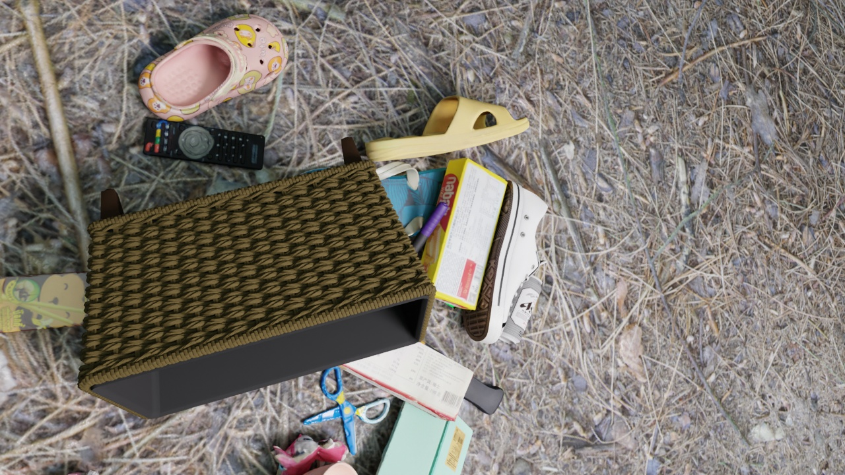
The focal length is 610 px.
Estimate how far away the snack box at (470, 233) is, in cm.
86.8
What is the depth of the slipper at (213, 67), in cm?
73.7
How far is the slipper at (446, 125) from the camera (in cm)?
87.2
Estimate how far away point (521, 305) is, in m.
0.917
